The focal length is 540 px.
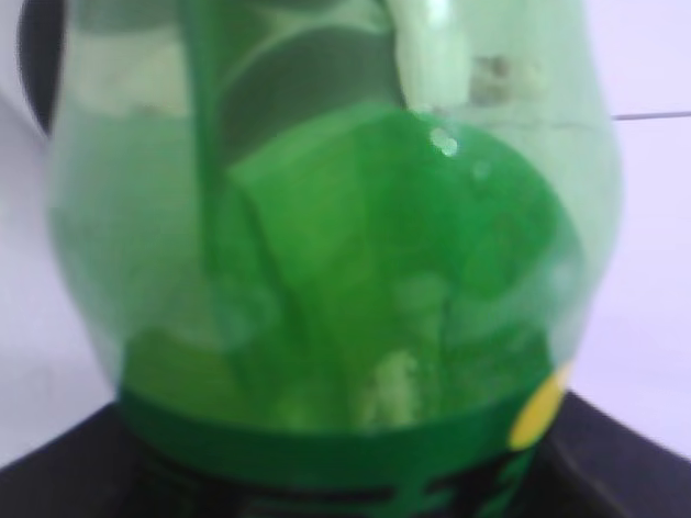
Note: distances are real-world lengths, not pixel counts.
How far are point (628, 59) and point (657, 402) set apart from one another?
203 millimetres

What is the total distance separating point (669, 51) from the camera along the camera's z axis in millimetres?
302

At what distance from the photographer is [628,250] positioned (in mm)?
333

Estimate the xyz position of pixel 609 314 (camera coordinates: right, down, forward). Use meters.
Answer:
(0.162, 0.034, 0.334)

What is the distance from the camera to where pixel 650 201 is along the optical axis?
1.069 ft

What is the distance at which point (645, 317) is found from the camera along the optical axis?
32.9cm

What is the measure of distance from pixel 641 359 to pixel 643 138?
13.2 cm

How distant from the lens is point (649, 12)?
0.302m

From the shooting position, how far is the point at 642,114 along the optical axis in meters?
0.320

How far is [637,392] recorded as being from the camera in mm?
329

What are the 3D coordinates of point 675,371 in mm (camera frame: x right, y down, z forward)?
(196, 67, 324)

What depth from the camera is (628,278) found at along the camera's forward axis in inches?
13.12

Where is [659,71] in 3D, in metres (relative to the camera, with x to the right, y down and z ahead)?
(0.180, -0.108, 0.307)

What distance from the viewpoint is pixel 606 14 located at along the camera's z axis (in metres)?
0.311
